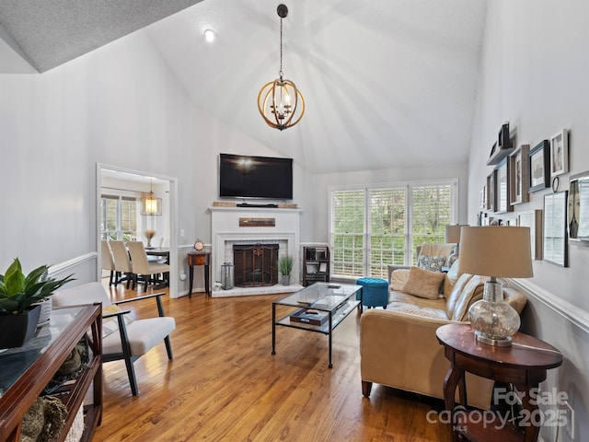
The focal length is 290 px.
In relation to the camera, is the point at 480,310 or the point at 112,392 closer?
the point at 480,310

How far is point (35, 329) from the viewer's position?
1.37 m

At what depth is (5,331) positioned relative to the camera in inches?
47.7

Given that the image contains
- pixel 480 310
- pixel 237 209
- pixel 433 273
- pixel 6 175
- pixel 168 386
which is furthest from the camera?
pixel 237 209

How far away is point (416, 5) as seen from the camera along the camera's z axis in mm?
3176

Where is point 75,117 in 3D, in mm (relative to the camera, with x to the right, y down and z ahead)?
(-2328, -1103, 3137)

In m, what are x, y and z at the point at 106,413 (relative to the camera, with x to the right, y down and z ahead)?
(-1.30, 1.33, 2.03)

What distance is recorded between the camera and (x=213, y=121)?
5504mm

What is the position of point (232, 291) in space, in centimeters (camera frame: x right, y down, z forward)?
(-111, 126, 527)

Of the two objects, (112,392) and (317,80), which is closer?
(112,392)

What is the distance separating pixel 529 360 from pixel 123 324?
254cm

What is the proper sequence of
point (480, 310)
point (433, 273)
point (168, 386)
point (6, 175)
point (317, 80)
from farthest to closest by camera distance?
point (317, 80), point (433, 273), point (168, 386), point (6, 175), point (480, 310)

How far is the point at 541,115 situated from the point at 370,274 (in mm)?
4394

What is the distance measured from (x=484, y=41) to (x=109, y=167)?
4668 millimetres

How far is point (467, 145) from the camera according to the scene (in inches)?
188

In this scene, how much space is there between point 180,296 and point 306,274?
2323mm

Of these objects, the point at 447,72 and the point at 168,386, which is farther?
the point at 447,72

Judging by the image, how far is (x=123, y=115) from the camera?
4.05m

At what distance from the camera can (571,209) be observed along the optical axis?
1.42m

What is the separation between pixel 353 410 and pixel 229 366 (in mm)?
1193

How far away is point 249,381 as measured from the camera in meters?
2.44

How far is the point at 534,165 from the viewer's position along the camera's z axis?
1927 millimetres

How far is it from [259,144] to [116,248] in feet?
11.4
